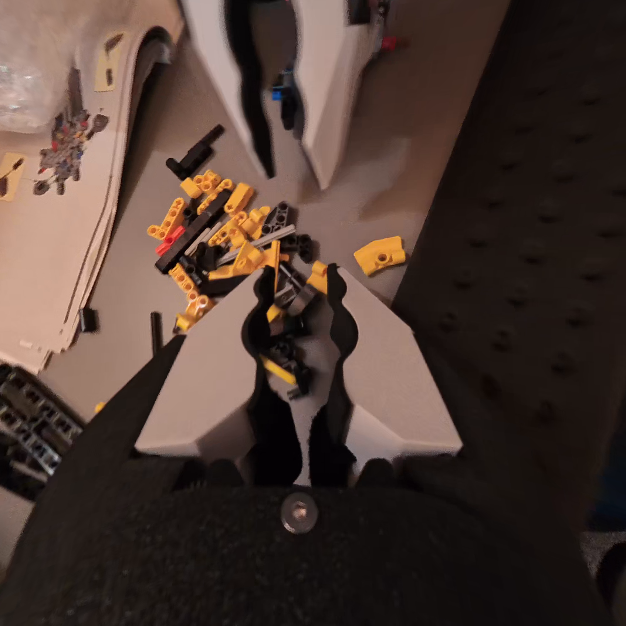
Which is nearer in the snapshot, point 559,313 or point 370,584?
point 370,584

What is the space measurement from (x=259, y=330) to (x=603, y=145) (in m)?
0.182

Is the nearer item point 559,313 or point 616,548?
point 559,313

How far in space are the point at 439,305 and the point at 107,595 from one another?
0.142 m

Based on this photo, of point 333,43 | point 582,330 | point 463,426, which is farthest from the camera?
point 582,330

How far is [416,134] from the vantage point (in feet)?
0.599

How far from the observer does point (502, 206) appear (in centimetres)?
14.6

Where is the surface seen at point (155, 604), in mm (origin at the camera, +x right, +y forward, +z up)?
(-22, 41, -39)

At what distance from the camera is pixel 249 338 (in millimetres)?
94

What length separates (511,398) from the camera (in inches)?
5.19

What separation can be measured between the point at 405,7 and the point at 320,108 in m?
0.159

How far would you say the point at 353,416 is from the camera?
0.072 m

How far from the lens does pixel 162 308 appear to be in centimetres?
19.3

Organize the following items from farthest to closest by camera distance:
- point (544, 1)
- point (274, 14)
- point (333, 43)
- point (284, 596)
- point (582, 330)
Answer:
point (274, 14), point (544, 1), point (582, 330), point (333, 43), point (284, 596)

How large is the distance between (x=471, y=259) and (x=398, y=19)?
0.182 meters

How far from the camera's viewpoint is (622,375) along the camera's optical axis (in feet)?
0.418

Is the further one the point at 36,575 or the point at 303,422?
the point at 303,422

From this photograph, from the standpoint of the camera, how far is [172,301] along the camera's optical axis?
192mm

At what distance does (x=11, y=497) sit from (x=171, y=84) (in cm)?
30.9

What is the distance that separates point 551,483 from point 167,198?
0.263 m

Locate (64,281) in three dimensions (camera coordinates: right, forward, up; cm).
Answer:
(-17.7, 20.6, 2.2)

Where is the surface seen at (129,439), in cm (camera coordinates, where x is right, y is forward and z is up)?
(-4.0, 6.4, -2.7)

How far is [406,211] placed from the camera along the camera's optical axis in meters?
0.176
